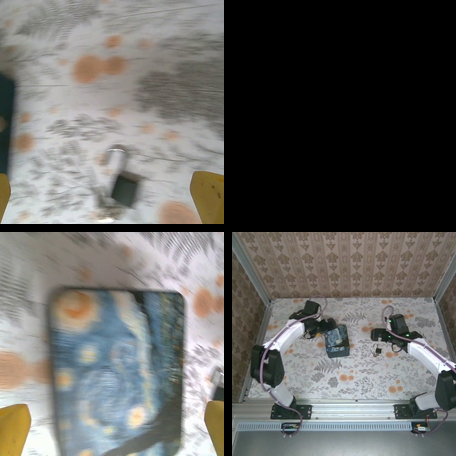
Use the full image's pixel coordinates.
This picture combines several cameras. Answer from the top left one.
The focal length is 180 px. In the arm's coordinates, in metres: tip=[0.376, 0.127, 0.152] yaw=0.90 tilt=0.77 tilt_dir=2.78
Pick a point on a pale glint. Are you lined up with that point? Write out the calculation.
Pale glint: at (105, 214)
Going straight down, the gripper lands at: (131, 171)
Gap right in the image ≈ -0.034 m
Gap up in the image ≈ -0.049 m
Image right, in the arm's axes = (cos(yaw), sin(yaw)) = (cos(0.90), sin(0.90)) = (0.622, 0.783)
Image up, in the arm's axes = (-sin(yaw), cos(yaw)) = (-0.783, 0.622)
Move = gap right × image right + gap up × image up = -0.034 × (0.622, 0.783) + (-0.049) × (-0.783, 0.622) = (0.017, -0.057) m
New position = tip + move = (0.376, 0.127) + (0.017, -0.057) = (0.393, 0.070) m
Distance to move = √(0.017² + (-0.057)²) = 0.059 m
Lined up (within 0.02 m)? 0.059 ≥ 0.02, so no
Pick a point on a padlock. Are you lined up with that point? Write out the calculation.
Padlock: at (125, 190)
Going straight down, the gripper lands at: (131, 171)
Gap right in the image ≈ -0.007 m
Gap up in the image ≈ -0.021 m
Image right, in the arm's axes = (cos(yaw), sin(yaw)) = (cos(0.90), sin(0.90)) = (0.622, 0.783)
Image up, in the arm's axes = (-sin(yaw), cos(yaw)) = (-0.783, 0.622)
Move = gap right × image right + gap up × image up = -0.007 × (0.622, 0.783) + (-0.021) × (-0.783, 0.622) = (0.012, -0.019) m
New position = tip + move = (0.376, 0.127) + (0.012, -0.019) = (0.388, 0.108) m
Distance to move = √(0.012² + (-0.019)²) = 0.022 m
Lined up (within 0.02 m)? 0.022 ≥ 0.02, so no
